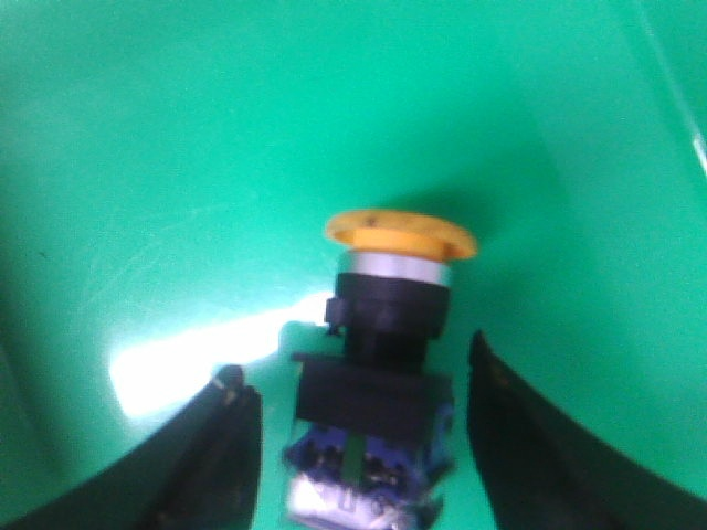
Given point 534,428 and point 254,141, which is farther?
point 254,141

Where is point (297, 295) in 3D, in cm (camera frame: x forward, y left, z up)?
(14.4, 1.4, -1.1)

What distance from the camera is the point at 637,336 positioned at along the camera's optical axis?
0.141 meters

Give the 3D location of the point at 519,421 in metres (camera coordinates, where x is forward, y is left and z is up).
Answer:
(0.086, -0.027, -0.027)

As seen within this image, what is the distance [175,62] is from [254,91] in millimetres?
23

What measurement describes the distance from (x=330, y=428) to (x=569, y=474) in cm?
4.9

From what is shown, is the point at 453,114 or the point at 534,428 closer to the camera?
the point at 534,428

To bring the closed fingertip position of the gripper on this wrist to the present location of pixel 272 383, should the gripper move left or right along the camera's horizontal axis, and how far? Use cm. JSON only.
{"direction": "left", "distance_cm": 2.3}

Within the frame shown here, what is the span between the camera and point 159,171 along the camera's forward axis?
5.90 inches

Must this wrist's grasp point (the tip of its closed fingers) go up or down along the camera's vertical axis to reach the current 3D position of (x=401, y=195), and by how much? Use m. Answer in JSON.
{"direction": "up", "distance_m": 0.047}

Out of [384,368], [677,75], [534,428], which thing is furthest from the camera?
[677,75]

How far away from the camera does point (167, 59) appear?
0.491 ft

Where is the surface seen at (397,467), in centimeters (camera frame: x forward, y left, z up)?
(10.3, -0.9, -4.1)

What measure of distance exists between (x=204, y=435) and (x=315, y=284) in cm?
6.4

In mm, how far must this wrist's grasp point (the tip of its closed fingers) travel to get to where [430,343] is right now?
31

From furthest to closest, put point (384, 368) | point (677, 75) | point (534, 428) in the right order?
point (677, 75) > point (384, 368) > point (534, 428)

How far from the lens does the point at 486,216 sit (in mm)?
142

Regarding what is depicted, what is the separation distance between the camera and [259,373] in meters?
0.143

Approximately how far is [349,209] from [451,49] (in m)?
0.050

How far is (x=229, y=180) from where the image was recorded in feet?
0.485

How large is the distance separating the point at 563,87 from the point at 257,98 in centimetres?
8.1

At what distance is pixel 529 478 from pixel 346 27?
4.61 inches

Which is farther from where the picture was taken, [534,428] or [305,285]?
[305,285]

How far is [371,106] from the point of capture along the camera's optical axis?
5.69 inches

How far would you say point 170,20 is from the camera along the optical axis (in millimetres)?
149

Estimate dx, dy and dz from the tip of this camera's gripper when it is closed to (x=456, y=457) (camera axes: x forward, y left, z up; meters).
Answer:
(0.018, -0.023, -0.019)

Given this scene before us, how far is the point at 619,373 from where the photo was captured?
0.462ft
